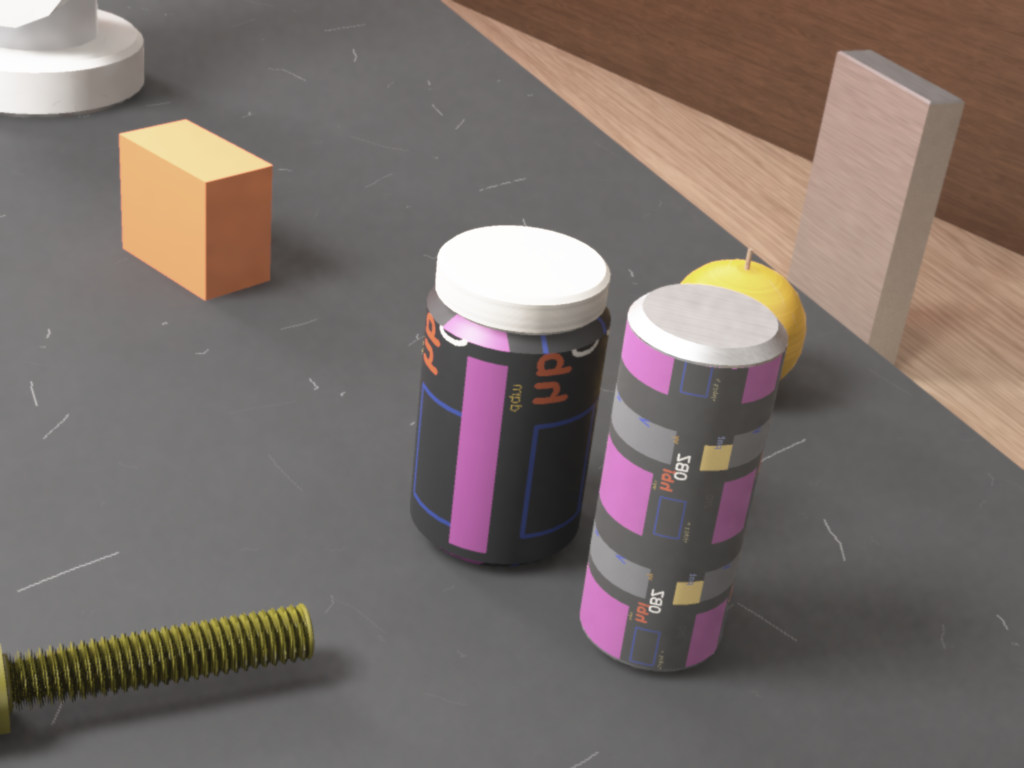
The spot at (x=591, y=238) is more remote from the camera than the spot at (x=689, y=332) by 38 cm.
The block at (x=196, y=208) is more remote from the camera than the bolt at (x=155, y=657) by 24 cm.
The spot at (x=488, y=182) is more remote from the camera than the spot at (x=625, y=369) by 43 cm.
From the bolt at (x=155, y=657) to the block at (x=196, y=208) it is 30 cm.
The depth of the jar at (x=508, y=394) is 53 cm.
